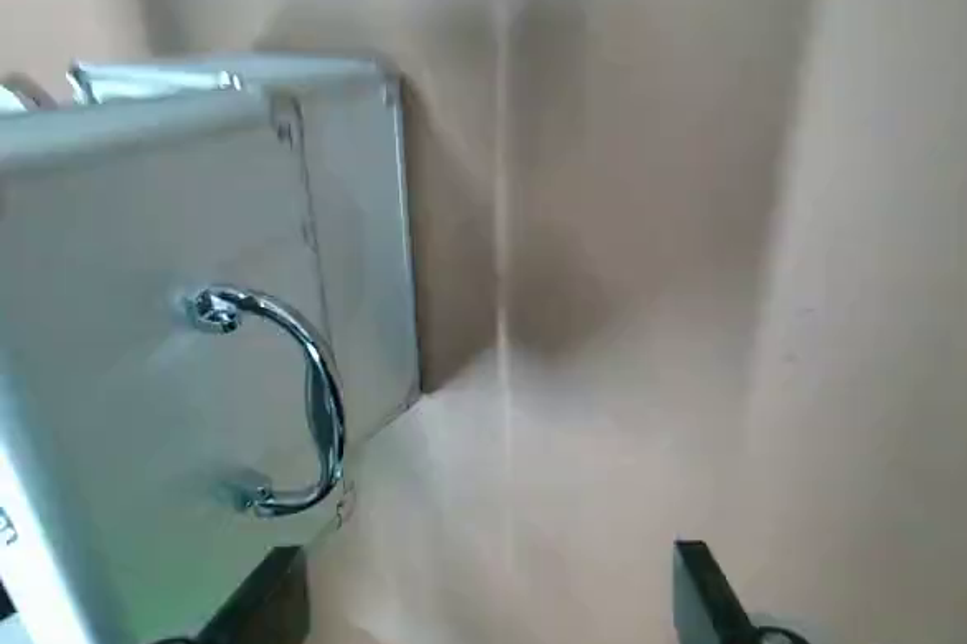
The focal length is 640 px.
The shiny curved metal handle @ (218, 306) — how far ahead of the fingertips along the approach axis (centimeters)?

13.1 centimeters.

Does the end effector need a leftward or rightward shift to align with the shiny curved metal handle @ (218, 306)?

Left.

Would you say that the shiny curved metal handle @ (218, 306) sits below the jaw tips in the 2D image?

No.

